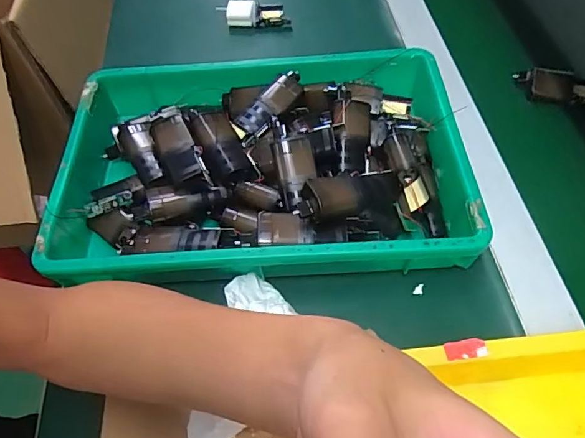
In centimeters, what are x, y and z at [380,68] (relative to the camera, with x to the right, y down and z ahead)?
(9.5, -16.3, 49.0)

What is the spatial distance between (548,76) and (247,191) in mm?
384

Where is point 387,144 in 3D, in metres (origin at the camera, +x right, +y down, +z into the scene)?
(0.088, -0.069, 0.424)

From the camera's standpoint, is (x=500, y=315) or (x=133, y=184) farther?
(x=133, y=184)

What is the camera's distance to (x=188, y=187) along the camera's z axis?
418 millimetres

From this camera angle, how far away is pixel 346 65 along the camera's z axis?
19.35 inches

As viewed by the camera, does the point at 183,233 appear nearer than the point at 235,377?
No

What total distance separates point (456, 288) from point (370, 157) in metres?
0.146

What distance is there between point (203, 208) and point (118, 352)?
176 millimetres

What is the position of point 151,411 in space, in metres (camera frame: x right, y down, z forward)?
(-0.108, 0.148, 0.346)

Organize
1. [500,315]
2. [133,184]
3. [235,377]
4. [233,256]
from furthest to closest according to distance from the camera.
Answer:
[133,184] > [500,315] > [233,256] > [235,377]

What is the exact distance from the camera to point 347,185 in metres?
0.390

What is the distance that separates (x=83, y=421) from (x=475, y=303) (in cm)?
33.1

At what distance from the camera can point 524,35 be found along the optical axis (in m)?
1.298

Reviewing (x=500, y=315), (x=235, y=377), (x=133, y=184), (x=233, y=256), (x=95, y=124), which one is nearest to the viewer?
(x=235, y=377)

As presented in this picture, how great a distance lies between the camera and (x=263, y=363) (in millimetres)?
204

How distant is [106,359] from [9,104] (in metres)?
0.298

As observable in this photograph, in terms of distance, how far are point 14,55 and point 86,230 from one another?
19.2 centimetres

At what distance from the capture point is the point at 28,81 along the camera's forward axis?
476mm

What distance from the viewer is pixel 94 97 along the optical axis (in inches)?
18.92

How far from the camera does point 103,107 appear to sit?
19.86 inches

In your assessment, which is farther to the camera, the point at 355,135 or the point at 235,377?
the point at 355,135

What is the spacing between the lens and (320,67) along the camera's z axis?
49.0cm
